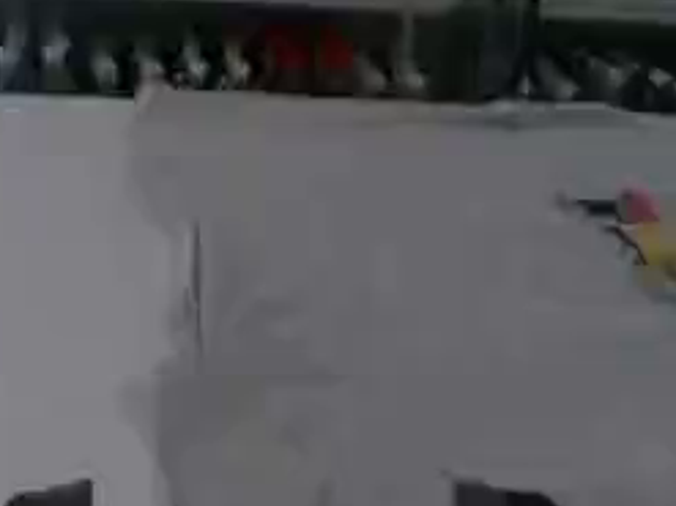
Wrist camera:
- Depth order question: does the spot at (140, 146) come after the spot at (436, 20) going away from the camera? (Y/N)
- N
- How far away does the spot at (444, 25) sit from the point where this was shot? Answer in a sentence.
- The estimated depth of the spot at (444, 25) from the camera is 1553 mm.
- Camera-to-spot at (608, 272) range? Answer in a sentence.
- The picture puts the spot at (608, 272) at a depth of 520 mm.
